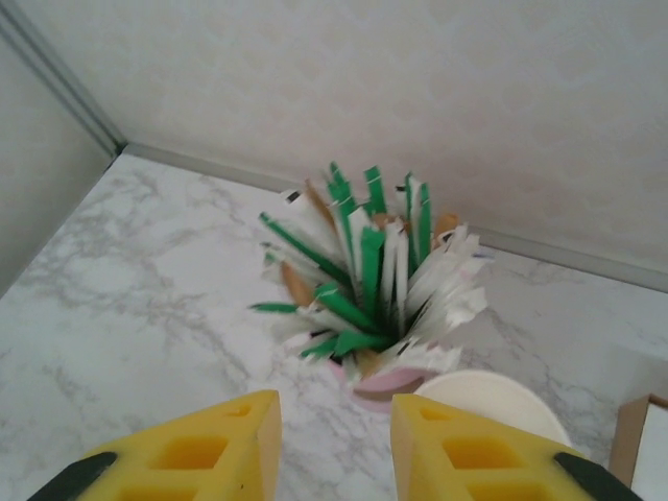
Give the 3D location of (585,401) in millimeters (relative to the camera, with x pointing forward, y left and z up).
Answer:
(381, -234, -138)

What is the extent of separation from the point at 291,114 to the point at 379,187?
22.4 cm

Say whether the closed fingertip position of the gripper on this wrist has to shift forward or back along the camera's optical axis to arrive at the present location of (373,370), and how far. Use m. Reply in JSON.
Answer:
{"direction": "forward", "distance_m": 0.129}

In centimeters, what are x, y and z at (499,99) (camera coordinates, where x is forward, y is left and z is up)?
(33.9, -13.7, 12.7)

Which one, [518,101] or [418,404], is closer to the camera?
[418,404]

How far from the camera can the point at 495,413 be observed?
22.2cm

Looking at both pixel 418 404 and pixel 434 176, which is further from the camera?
pixel 434 176

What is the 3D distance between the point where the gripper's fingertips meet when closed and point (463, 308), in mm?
154

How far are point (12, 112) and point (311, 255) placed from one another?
0.56 m

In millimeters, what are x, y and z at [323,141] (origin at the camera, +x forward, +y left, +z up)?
(487, 13, 133)

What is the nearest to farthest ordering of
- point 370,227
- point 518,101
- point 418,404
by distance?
point 418,404 < point 370,227 < point 518,101

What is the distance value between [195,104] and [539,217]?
1.441 ft

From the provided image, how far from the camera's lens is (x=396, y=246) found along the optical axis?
25.4cm

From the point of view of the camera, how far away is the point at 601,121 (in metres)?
0.32

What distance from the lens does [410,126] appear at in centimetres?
40.7

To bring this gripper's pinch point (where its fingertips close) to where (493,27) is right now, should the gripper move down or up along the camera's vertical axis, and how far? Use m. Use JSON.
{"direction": "up", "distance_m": 0.196}

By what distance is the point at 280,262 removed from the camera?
0.27 meters

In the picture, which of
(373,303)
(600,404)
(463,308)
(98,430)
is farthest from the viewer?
(98,430)

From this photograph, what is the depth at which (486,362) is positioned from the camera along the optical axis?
41.3 cm

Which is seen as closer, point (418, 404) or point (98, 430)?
point (418, 404)

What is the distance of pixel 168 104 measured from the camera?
0.56 meters

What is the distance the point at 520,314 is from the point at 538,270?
0.188ft

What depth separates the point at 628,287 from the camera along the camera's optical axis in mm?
426

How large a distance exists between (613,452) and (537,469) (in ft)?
1.26

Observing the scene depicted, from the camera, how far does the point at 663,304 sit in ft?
1.35

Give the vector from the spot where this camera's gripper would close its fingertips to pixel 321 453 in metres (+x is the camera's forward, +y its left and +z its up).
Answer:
(0.306, 0.012, -0.159)

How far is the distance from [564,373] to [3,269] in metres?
0.74
